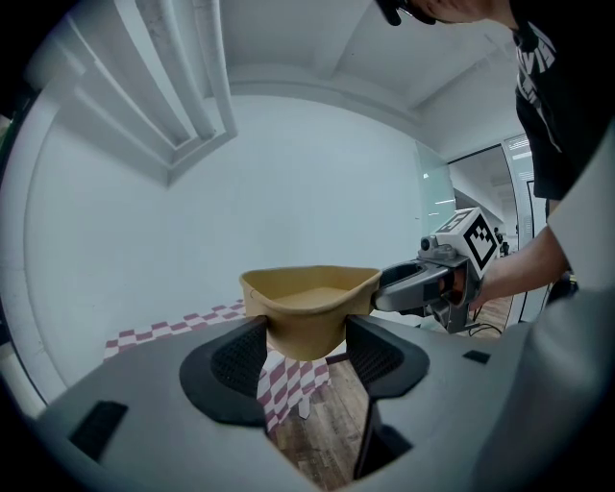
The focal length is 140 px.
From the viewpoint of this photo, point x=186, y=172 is 854 mm away.
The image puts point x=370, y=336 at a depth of 66 mm.
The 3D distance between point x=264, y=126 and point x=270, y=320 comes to 1424 mm.
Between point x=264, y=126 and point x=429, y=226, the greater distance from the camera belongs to point x=429, y=226.
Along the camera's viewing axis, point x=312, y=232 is 1103 mm out.
